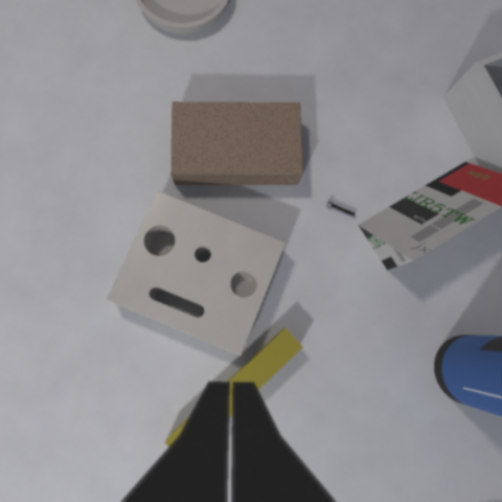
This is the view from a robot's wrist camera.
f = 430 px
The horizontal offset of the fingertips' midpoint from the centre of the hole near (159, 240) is 108 mm.
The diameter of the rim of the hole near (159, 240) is 27 mm.
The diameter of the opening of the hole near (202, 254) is 14 mm.
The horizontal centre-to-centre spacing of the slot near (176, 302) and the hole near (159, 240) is 54 mm.
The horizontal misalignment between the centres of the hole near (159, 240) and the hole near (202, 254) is 39 mm.
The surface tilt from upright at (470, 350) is 0 degrees.
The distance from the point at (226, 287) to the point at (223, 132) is 137 mm.
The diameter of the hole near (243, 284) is 23 mm.
